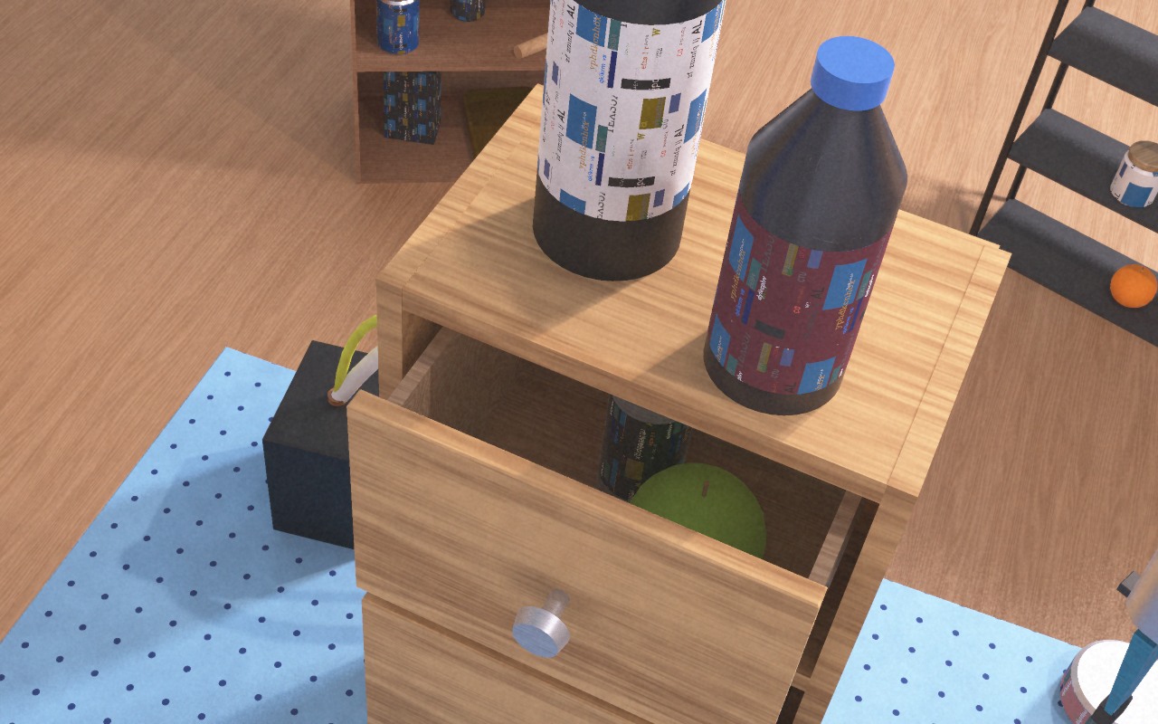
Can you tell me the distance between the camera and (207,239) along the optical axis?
259.7 cm

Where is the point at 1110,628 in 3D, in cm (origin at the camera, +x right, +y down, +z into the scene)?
(80.5, 40.3, 220.3)

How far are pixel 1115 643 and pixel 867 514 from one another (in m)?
0.450

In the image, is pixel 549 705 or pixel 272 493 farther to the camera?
pixel 272 493

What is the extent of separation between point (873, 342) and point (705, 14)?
0.611ft

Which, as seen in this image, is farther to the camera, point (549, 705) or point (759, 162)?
point (549, 705)

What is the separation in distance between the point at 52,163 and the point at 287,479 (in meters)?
1.763

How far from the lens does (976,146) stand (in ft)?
9.716

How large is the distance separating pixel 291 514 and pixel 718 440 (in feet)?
1.562

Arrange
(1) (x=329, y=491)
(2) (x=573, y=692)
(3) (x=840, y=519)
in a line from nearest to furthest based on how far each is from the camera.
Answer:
(3) (x=840, y=519)
(2) (x=573, y=692)
(1) (x=329, y=491)

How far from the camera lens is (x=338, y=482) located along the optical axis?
1151mm

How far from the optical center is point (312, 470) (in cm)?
114.7

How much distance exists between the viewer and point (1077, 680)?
115.2 centimetres

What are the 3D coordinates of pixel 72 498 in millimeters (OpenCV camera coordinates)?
(-766, 206, 2203)

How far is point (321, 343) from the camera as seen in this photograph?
1203 mm

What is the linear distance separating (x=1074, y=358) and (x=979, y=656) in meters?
1.505

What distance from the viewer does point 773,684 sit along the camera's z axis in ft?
2.200

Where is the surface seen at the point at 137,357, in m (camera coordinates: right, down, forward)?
(-0.729, -0.008, 2.400)

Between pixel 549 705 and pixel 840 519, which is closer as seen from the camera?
pixel 840 519

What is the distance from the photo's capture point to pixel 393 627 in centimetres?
80.3

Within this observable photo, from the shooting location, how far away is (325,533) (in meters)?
1.209

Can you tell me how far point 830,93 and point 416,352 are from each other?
283mm

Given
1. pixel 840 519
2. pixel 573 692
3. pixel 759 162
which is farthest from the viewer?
pixel 573 692
